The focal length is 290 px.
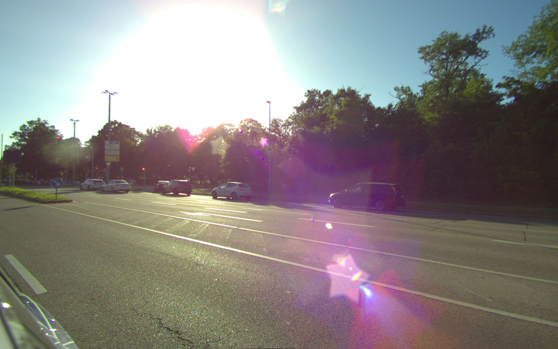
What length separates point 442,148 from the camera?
21320 mm

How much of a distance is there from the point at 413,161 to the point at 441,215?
1110cm

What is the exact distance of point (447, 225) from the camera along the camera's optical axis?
30.0 ft

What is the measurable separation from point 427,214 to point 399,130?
14999mm

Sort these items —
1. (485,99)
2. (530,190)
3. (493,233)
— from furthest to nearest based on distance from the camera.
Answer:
(485,99)
(530,190)
(493,233)

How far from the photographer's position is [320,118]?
39.9 m

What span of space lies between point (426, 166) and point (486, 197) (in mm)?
4229

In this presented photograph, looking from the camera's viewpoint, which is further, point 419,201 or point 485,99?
point 485,99

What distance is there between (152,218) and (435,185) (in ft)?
65.2

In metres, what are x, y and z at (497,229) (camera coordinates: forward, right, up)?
(8.61, 6.62, -1.60)

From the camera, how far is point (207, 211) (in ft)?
41.8

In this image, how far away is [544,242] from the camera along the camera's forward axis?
6.44 m

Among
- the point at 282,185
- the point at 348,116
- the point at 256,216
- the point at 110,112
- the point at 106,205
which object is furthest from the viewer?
the point at 110,112

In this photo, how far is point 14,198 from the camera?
2195 centimetres

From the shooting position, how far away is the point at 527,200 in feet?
60.6

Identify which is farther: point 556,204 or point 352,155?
point 352,155

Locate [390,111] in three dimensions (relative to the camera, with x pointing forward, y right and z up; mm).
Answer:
(28678, 11450, 5939)

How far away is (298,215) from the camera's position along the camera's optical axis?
38.2ft

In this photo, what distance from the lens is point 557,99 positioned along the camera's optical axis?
19044 mm

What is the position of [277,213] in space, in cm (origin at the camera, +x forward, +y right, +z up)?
(1226, 10, -164)

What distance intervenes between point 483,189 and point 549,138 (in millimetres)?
4990

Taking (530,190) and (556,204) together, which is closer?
(556,204)

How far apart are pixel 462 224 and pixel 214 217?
337 inches
